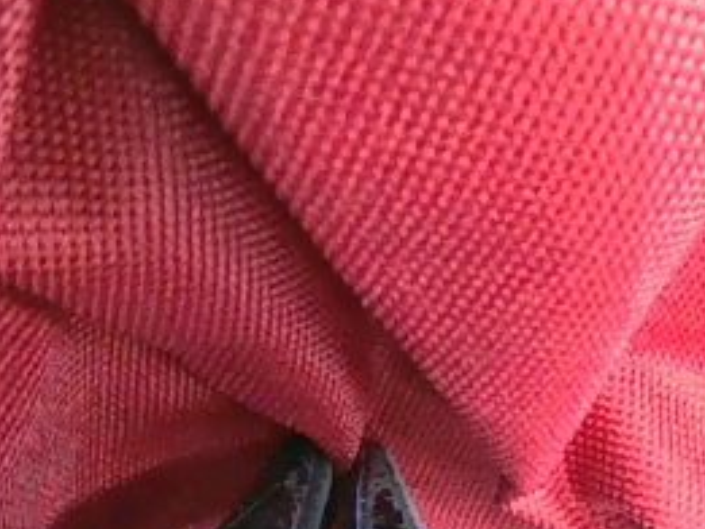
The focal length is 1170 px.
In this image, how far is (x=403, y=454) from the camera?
127 millimetres

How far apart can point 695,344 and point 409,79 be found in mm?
60

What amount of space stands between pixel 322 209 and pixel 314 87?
11mm

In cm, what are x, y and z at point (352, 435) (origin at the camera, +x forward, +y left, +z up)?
(12.3, 0.0, -1.8)

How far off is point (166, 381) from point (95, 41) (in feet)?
0.121

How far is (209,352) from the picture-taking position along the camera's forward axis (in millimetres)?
108

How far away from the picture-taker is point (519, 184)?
3.65 inches

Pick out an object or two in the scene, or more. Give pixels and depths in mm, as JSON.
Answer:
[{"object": "red fabric", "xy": [352, 346], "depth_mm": 114}]

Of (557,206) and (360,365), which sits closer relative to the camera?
(557,206)

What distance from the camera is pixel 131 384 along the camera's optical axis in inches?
4.46

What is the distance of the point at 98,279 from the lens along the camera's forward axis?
0.100 meters

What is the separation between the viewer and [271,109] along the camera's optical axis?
8.8cm

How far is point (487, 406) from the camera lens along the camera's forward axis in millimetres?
108

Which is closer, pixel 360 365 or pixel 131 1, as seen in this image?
pixel 131 1

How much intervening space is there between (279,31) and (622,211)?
33 mm

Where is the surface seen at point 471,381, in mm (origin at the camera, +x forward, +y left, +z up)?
(105, -11, -11)

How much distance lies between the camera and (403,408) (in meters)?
0.122
